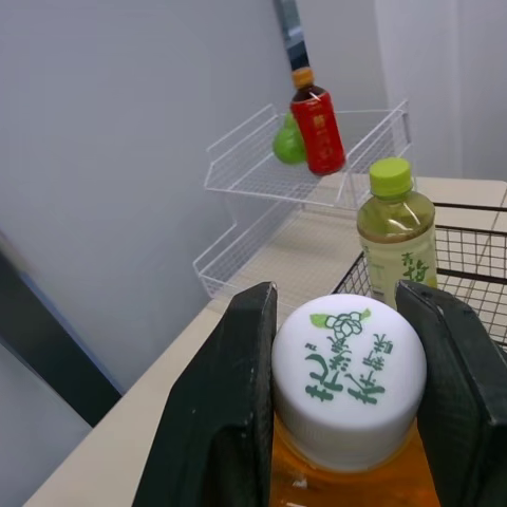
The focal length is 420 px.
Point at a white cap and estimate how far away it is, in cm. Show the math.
Pixel: (348, 358)
Endpoints: (343, 295), (357, 470)
Size in the image = sqrt((357 - 343)**2 + (470 - 295)**2) = 176 px
Physical size ~ 3.2 cm
Depth = focal length * physical size / size in the image = 420 * 3.2 / 176 = 7.6 cm
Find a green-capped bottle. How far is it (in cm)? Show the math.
Pixel: (395, 222)
Endpoints: (359, 234), (434, 232)
Size in the image = sqrt((434 - 359)**2 + (234 - 232)**2) = 75 px
Physical size ~ 5.6 cm
Depth = focal length * physical size / size in the image = 420 * 5.6 / 75 = 31.4 cm
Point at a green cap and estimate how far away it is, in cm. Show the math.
Pixel: (390, 173)
Endpoints: (369, 179), (411, 175)
Size in the image = sqrt((411 - 369)**2 + (179 - 175)**2) = 42 px
Physical size ~ 2.9 cm
Depth = focal length * physical size / size in the image = 420 * 2.9 / 42 = 29.0 cm
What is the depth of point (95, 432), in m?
0.561
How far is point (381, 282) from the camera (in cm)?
34.2
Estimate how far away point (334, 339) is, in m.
0.079
